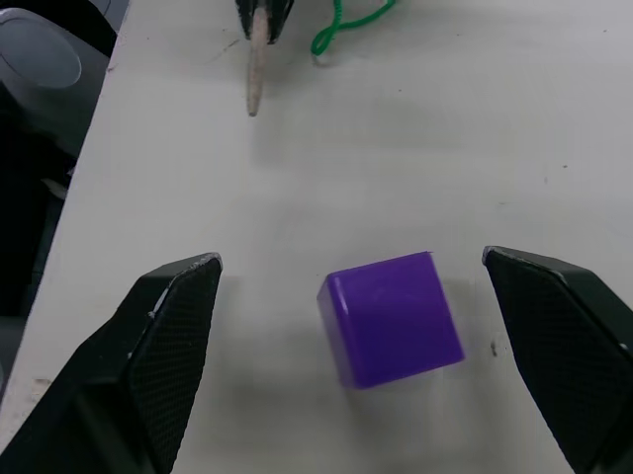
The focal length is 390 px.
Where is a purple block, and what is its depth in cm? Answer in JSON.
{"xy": [386, 313], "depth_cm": 8.8}
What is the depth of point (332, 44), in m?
0.146
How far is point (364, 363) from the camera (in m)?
0.084
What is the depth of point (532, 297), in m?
0.081
